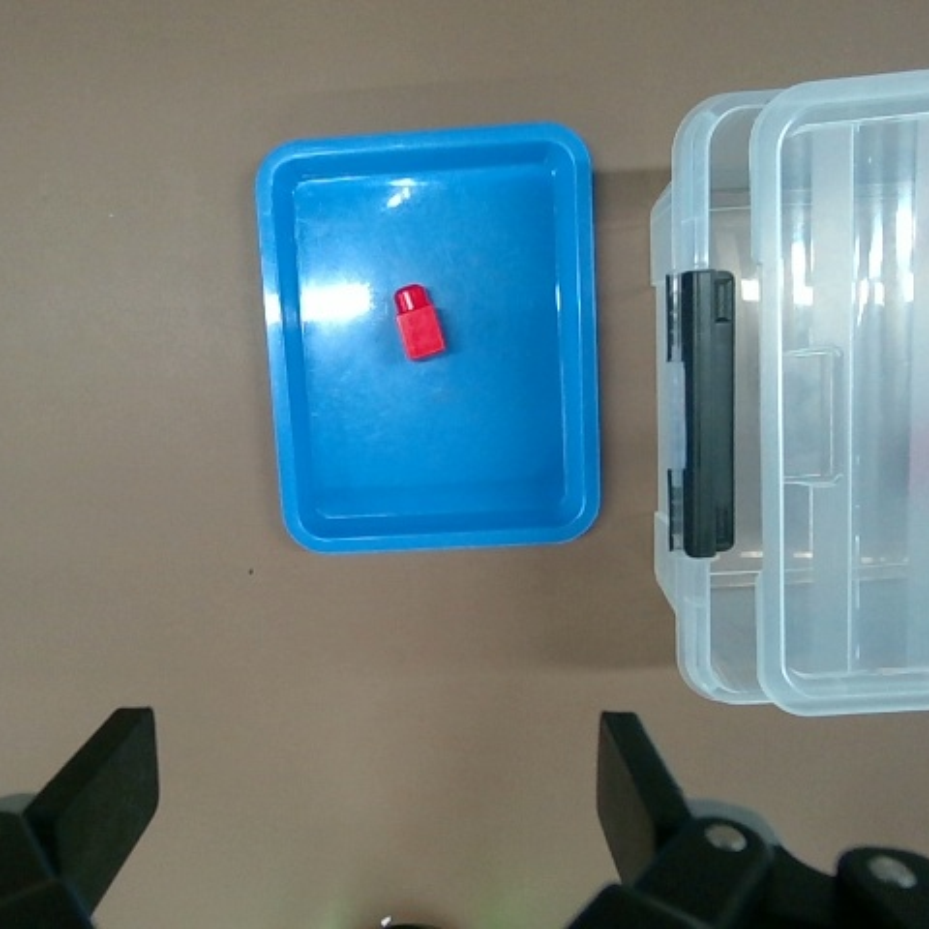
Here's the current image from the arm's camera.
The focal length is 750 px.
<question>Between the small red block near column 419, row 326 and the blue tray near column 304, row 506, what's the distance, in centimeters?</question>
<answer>18cm</answer>
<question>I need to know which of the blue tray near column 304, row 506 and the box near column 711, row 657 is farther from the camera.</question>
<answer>the blue tray</answer>
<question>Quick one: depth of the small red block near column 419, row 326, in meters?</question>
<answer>0.60m</answer>
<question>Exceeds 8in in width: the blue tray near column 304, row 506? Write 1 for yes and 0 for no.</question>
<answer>1</answer>
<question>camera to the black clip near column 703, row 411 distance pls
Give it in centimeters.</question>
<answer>46cm</answer>
